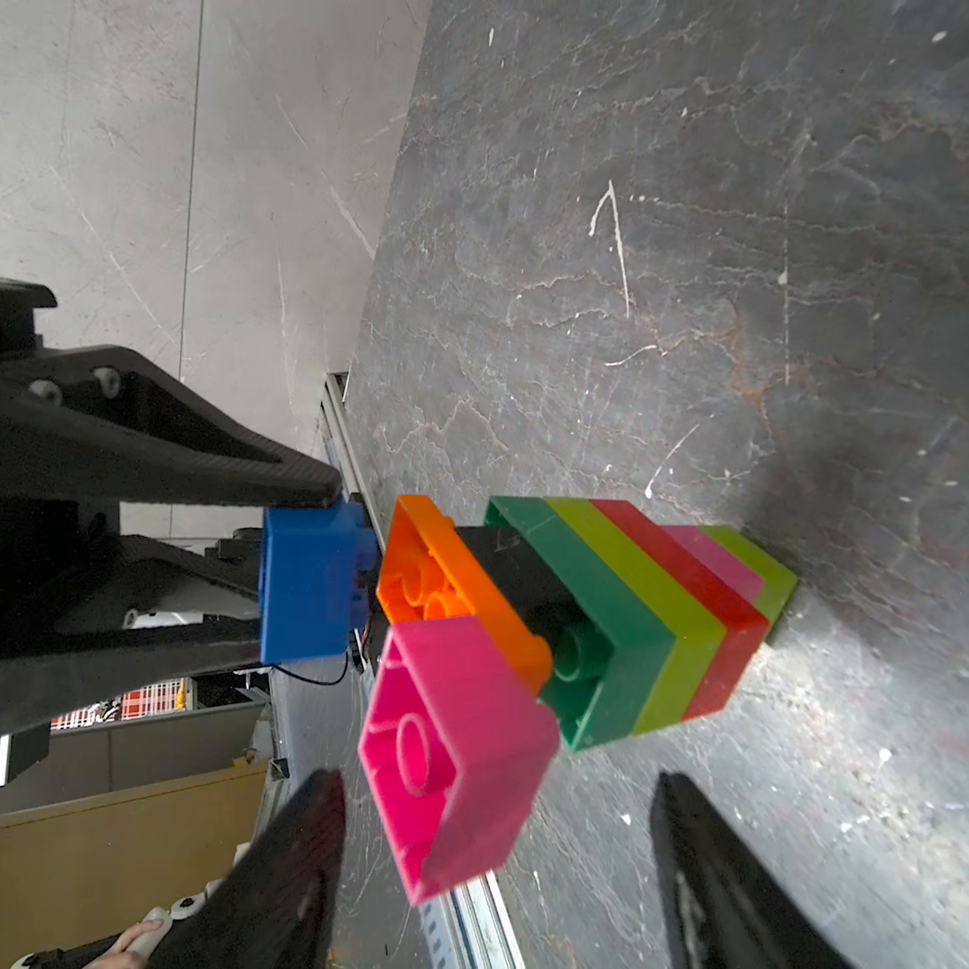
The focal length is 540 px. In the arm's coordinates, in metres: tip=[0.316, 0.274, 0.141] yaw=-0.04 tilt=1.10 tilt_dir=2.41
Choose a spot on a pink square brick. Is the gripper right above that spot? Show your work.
Pink square brick: pixel (454, 757)
Going straight down, the gripper lands at: (510, 796)
Offset right in the picture ≈ 0.008 m, ignoring height (the point only appears left of the landing spot because of the viewpoint)
Offset up in the picture ≈ 0.010 m
Picture right, in the arm's axes = (cos(yaw), sin(yaw)) = (cos(-0.04), sin(-0.04)) = (0.999, -0.040)
Picture up, in the arm's axes = (-sin(yaw), cos(yaw)) = (0.040, 0.999)
Move = offset right × picture right + offset up × picture up = 0.008 × (0.999, -0.040) + 0.010 × (0.040, 0.999) = (0.008, 0.010) m
Target = tip + move = (0.316, 0.274) + (0.008, 0.010) = (0.324, 0.284) m
Length of the move = √(0.008² + 0.010²) = 0.013 m
Lined up (within 0.02 m)? 0.013 < 0.02, so yes
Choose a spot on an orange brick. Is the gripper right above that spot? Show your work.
Orange brick: pixel (454, 579)
Going straight down, the gripper lands at: (510, 796)
Offset right in the picture ≈ -0.026 m
Offset up in the picture ≈ 0.034 m
Picture right, in the arm's axes = (cos(yaw), sin(yaw)) = (cos(-0.04), sin(-0.04)) = (0.999, -0.040)
Picture up, in the arm's axes = (-sin(yaw), cos(yaw)) = (0.040, 0.999)
Move = offset right × picture right + offset up × picture up = -0.026 × (0.999, -0.040) + 0.034 × (0.040, 0.999) = (-0.025, 0.035) m
Target = tip + move = (0.316, 0.274) + (-0.025, 0.035) = (0.291, 0.309) m
Length of the move = √((-0.025)² + 0.035²) = 0.043 m
Lined up (within 0.02 m)? 0.043 ≥ 0.02, so no
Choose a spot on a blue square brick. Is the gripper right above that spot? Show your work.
Blue square brick: pixel (308, 587)
Going straight down, the gripper lands at: (510, 796)
Offset right in the picture ≈ -0.047 m
Offset up in the picture ≈ 0.032 m
Picture right, in the arm's axes = (cos(yaw), sin(yaw)) = (cos(-0.04), sin(-0.04)) = (0.999, -0.040)
Picture up, in the arm's axes = (-sin(yaw), cos(yaw)) = (0.040, 0.999)
Move = offset right × picture right + offset up × picture up = -0.047 × (0.999, -0.040) + 0.032 × (0.040, 0.999) = (-0.046, 0.034) m
Target = tip + move = (0.316, 0.274) + (-0.046, 0.034) = (0.270, 0.308) m
Length of the move = √((-0.046)² + 0.034²) = 0.057 m
Lined up (within 0.02 m)? 0.057 ≥ 0.02, so no
